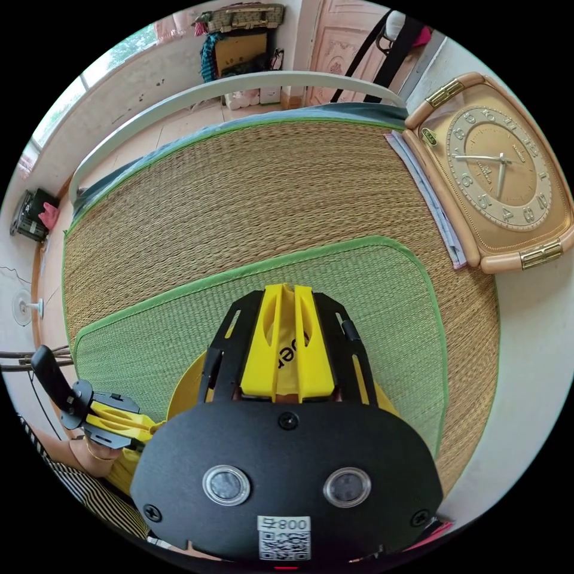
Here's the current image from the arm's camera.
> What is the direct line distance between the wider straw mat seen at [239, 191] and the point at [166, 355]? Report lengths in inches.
Approximately 8.9in
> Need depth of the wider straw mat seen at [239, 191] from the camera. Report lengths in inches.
Approximately 7.5in
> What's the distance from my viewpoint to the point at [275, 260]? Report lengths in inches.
Approximately 7.2in
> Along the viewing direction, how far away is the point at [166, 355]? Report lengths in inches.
Approximately 6.5in
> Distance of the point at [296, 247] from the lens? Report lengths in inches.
Approximately 7.4in
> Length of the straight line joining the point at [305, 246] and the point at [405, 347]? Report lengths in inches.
Approximately 7.2in
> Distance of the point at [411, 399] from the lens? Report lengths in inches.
Approximately 6.9in
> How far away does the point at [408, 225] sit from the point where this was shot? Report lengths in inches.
Approximately 7.8in
